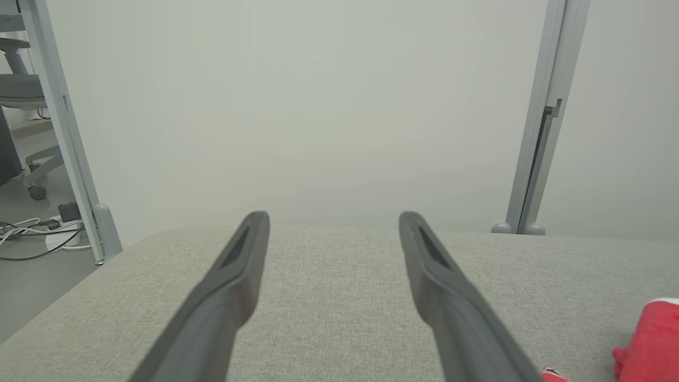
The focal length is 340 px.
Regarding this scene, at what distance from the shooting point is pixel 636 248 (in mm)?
413

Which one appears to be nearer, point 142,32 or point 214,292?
point 214,292

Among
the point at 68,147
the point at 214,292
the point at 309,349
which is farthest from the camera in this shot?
the point at 68,147

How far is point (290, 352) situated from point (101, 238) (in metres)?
0.997

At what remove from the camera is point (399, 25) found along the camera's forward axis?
0.636 meters

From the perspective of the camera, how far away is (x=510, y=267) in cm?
37.2

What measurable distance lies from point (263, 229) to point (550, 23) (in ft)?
2.330

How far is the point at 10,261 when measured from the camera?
46.47 inches

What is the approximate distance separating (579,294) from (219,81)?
0.718 meters

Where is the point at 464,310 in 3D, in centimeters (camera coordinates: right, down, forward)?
(2.7, 2.5, 7.1)

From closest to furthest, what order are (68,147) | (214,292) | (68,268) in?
(214,292) < (68,147) < (68,268)

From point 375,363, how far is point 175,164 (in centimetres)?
73.4

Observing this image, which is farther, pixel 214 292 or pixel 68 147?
pixel 68 147

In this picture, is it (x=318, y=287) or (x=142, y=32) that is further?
(x=142, y=32)

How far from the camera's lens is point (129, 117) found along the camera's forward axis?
0.797m

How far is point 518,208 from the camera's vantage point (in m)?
0.739

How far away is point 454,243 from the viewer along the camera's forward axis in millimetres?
437

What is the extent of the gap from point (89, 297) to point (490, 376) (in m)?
0.428

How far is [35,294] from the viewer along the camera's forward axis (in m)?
1.018

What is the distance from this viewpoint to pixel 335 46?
668mm

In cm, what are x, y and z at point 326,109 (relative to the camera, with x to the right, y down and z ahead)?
(-2.5, -17.2, 71.7)

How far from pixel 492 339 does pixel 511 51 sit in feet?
2.265

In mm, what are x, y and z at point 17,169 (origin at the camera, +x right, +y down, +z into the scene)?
(-1843, -121, 1911)
